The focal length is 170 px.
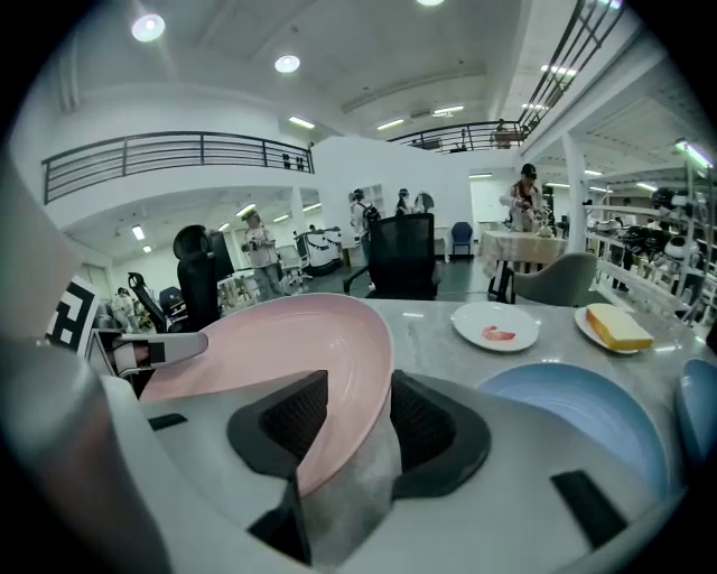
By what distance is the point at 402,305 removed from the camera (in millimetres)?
395

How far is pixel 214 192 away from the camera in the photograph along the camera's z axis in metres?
2.456

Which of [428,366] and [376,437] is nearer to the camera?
[376,437]

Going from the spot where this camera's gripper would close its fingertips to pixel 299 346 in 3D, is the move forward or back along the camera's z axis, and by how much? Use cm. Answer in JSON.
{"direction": "forward", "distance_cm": 5.7}

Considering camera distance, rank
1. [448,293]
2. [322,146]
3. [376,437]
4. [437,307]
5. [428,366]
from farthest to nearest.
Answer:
[322,146] → [448,293] → [437,307] → [428,366] → [376,437]

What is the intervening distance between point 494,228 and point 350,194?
443.3 cm

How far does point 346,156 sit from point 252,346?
4747 mm

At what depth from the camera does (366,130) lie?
557.7 cm

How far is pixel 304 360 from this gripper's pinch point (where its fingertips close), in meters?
0.070

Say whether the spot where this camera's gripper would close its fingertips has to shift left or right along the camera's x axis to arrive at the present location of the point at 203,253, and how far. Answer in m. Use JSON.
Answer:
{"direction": "left", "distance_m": 0.781}

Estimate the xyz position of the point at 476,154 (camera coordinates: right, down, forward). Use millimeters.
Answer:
(3118, -3616, 3291)

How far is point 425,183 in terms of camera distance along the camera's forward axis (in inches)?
124.49

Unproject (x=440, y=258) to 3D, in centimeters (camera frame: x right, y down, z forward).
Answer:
(182.4, -69.1, 360.4)

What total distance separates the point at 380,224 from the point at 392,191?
289.6 cm

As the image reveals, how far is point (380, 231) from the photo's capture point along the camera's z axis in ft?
3.959

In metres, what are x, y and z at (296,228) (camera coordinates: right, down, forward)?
(-1.679, -1.593, 4.150)

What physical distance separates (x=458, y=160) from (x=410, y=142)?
2312 millimetres

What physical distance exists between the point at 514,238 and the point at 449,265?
6.865ft

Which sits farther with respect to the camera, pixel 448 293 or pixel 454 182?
pixel 454 182

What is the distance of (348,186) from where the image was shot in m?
3.812

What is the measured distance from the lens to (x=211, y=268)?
756 millimetres

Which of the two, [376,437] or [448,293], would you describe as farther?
[448,293]

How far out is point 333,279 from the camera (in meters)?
3.404

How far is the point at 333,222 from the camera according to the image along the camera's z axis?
433.0 cm

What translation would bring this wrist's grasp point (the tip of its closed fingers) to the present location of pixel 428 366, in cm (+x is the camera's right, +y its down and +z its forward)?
(10.2, 5.5, 11.0)

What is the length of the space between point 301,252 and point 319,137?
5.352 m

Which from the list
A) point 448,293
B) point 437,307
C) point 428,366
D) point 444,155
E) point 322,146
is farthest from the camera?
point 322,146
